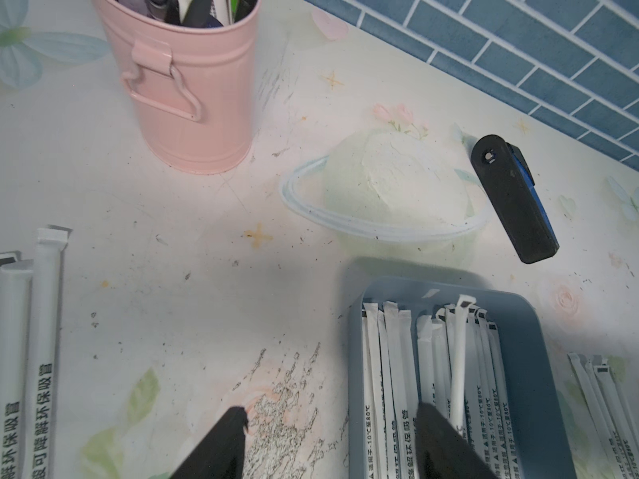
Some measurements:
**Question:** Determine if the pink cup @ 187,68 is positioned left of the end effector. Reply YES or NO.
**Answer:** YES

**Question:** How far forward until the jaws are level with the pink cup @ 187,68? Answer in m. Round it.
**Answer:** 0.12

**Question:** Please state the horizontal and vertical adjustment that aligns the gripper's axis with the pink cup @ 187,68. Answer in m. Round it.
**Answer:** 0.08 to the left; 0.11 up

